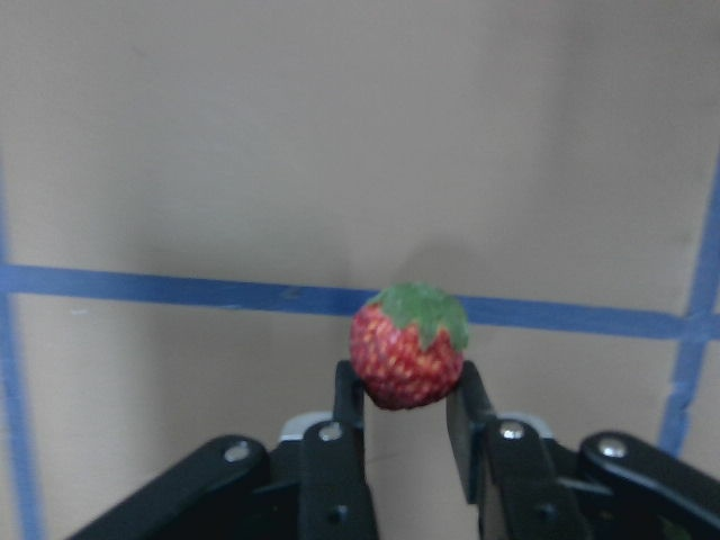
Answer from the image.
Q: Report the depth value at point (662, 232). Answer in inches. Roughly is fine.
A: 7 inches
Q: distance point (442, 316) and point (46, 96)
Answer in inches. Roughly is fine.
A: 5 inches
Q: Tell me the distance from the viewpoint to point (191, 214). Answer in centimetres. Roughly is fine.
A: 17 centimetres
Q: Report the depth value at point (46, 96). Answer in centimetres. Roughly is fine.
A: 16 centimetres
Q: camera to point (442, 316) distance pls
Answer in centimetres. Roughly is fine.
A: 13 centimetres
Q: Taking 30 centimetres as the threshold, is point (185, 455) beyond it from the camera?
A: nope
